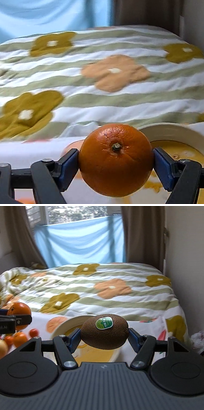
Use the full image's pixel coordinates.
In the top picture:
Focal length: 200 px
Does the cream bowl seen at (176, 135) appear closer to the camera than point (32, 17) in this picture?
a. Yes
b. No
a. Yes
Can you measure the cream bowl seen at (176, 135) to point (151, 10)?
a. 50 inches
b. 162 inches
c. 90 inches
a. 50 inches
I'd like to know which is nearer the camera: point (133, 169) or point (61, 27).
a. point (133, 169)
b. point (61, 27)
a. point (133, 169)
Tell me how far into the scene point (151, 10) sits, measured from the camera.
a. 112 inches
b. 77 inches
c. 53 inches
c. 53 inches
